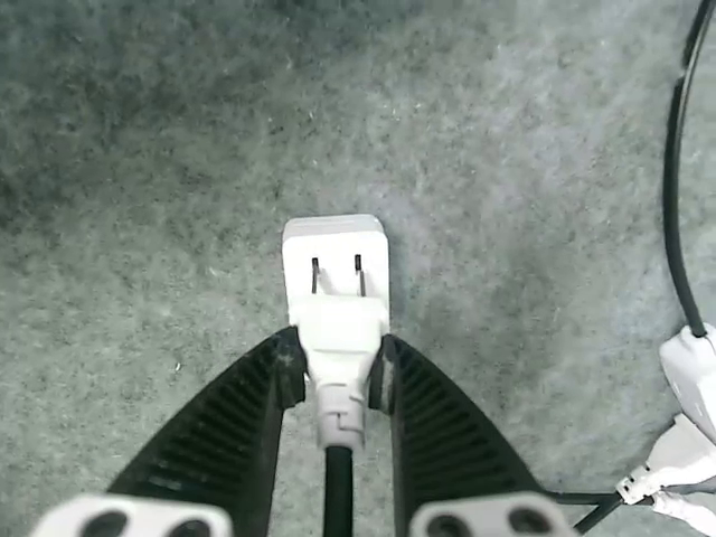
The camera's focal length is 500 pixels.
Query: What depth does the camera see the grey table seen at (147, 168) at?
Result: ~147 millimetres
Query: Range to pixel (644, 65)?
Result: ~150 millimetres
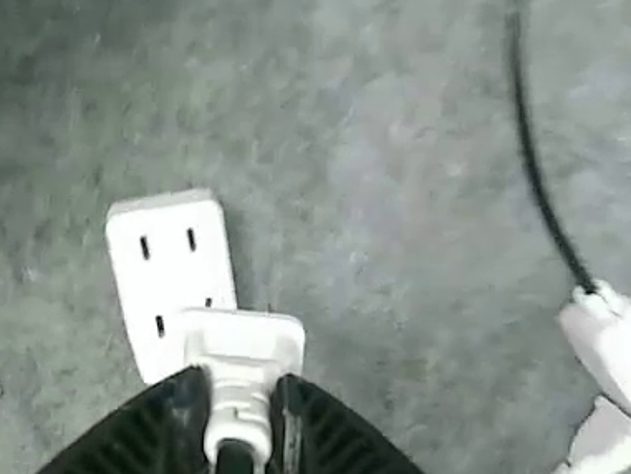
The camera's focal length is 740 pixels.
Query: What depth does the camera see the white two-prong plug seen at (239, 355) at?
Result: ~137 millimetres
Query: Range to pixel (85, 118)?
Result: ~200 millimetres
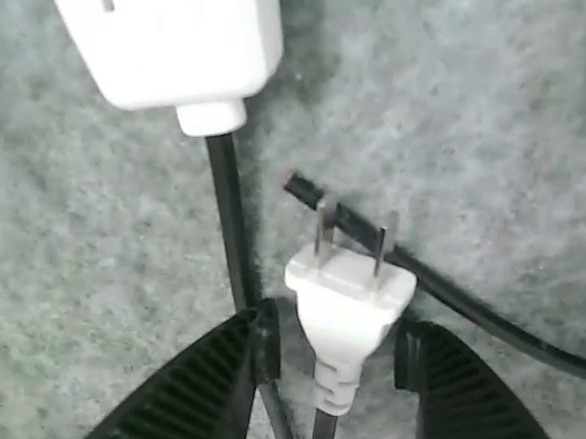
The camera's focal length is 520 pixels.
Query: What depth does the camera see pixel (195, 21) at?
Result: ~77 millimetres
Query: Range to pixel (163, 322)?
Result: ~131 millimetres
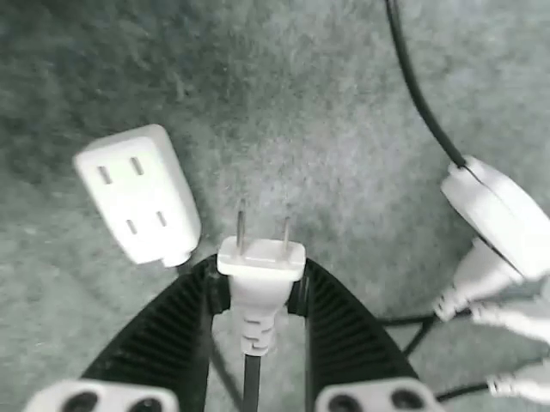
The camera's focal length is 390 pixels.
Query: What depth does the camera see the white outlet block seen at (138, 193) at?
Result: ~140 millimetres
Query: Range to the white two-prong plug seen at (259, 258)?
Result: ~118 millimetres
